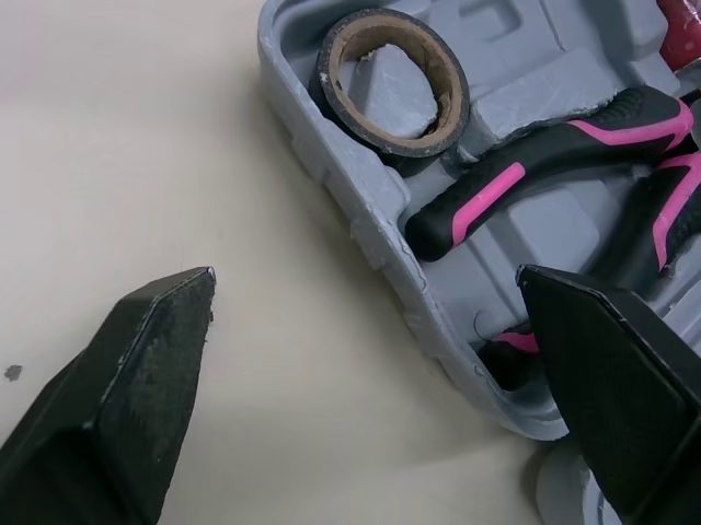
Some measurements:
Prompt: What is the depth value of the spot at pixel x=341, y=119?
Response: About 9.5 centimetres.

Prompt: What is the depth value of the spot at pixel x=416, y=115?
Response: About 10.4 centimetres.

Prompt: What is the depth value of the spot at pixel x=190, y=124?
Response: About 10.7 centimetres.

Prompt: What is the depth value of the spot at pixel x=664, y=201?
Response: About 12.2 centimetres.

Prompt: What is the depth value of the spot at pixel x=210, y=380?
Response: About 9.4 centimetres.

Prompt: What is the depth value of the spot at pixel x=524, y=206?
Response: About 12.0 centimetres.

